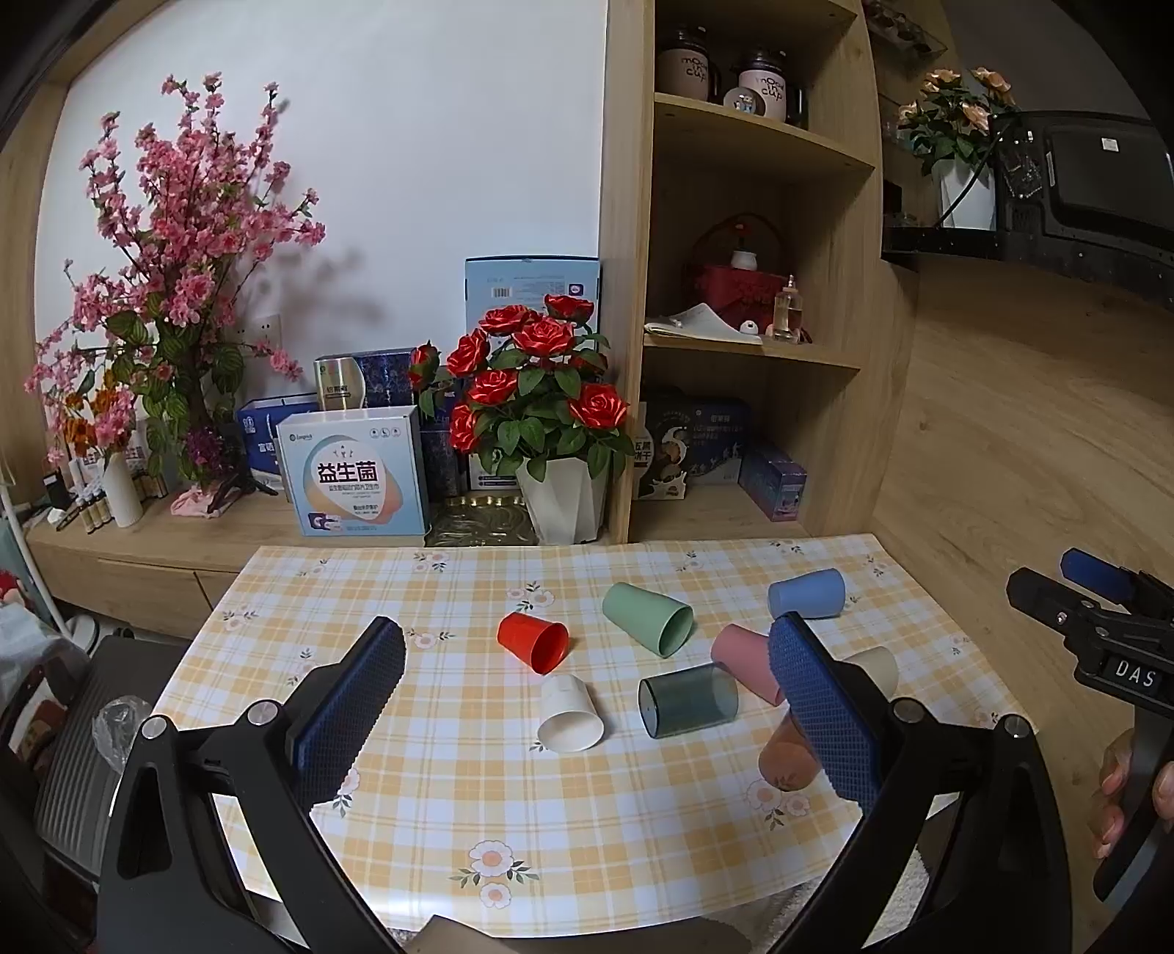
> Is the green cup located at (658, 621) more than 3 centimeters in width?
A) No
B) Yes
B
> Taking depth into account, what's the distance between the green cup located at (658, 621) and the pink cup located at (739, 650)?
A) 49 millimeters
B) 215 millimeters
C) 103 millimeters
C
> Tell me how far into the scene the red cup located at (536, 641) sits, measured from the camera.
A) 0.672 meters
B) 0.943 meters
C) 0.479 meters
C
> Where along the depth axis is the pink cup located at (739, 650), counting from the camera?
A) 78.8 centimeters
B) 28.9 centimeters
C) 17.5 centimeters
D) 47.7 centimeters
D
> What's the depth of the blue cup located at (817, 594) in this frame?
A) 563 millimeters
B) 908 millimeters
A
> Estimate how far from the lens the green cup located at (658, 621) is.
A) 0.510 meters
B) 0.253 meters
A
